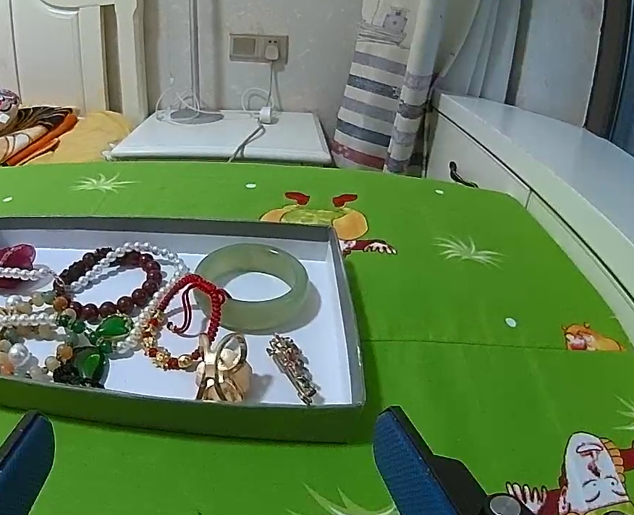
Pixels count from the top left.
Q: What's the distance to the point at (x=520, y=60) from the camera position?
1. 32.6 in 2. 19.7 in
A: 1
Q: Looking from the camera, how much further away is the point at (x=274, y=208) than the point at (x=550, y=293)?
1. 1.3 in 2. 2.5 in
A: 2
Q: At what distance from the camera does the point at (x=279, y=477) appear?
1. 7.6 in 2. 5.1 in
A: 1
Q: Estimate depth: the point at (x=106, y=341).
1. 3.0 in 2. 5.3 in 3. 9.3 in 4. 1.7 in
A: 3
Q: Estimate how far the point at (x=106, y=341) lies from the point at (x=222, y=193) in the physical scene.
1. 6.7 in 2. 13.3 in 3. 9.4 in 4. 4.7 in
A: 3
